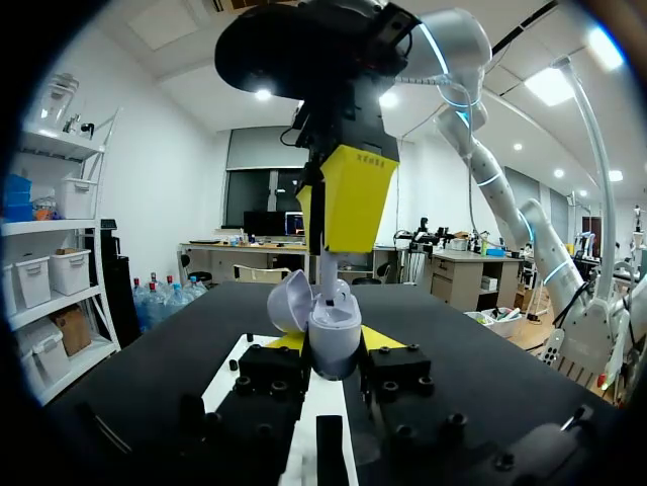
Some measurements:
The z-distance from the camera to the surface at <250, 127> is 2.6 m.
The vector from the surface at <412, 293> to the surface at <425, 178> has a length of 2.6 m.
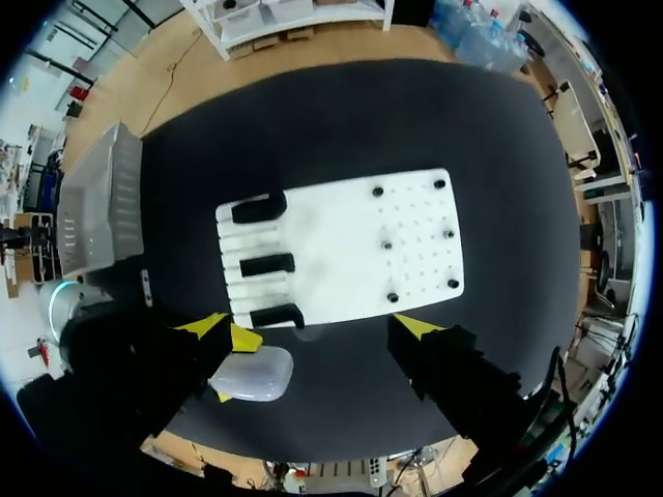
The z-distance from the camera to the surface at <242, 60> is 1.0 m.
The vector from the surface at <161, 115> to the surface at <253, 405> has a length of 1.8 m.
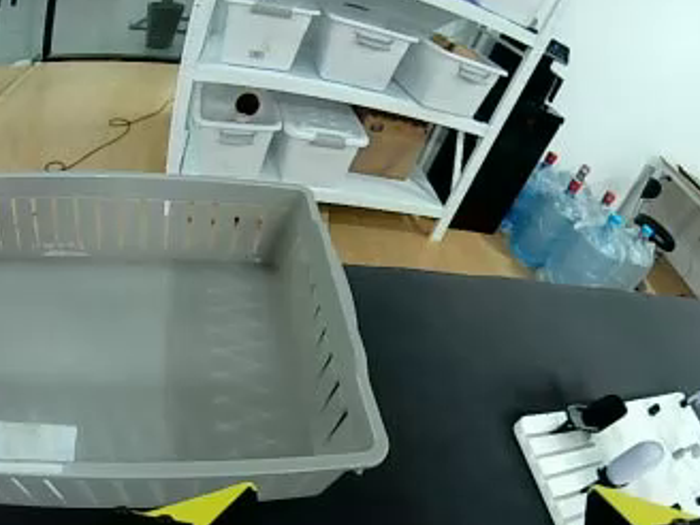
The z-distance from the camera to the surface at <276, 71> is 1.4 m.
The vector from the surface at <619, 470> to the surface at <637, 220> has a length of 2.4 m.
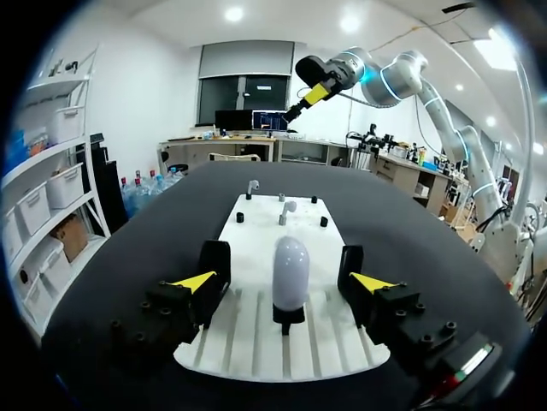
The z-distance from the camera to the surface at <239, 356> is 0.1 m.
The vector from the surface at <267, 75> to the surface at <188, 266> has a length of 3.1 m.
